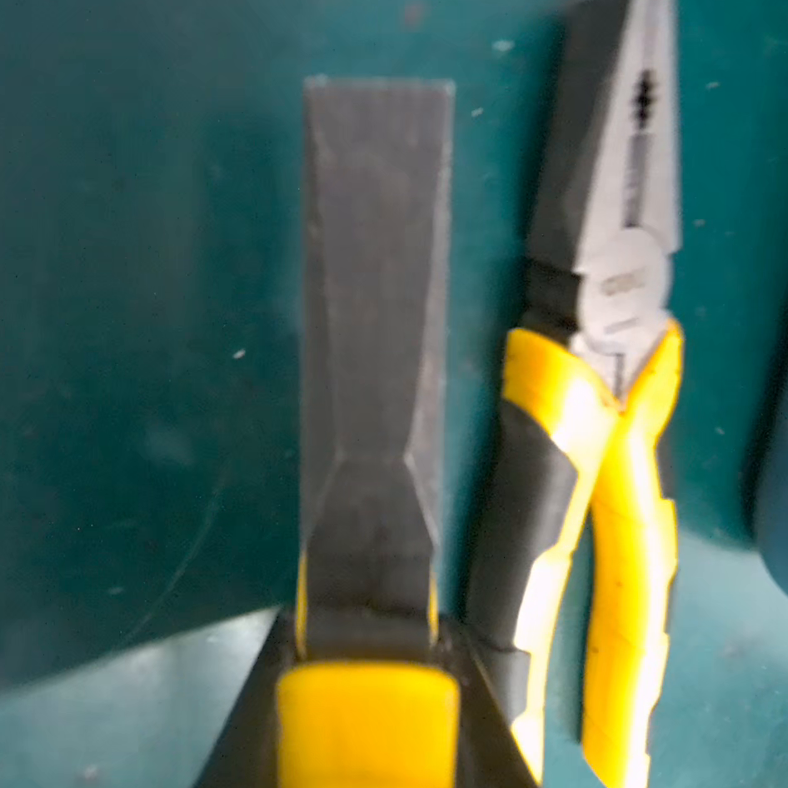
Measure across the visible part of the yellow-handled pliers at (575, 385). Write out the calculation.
True size ≈ 3.4 cm
Edges: (504, 378), (676, 396)
Apparent size = √((676 - 504)² + (396 - 378)²) = 173 px
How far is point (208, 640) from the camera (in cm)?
9.8
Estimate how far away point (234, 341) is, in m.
0.09
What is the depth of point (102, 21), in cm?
6.9
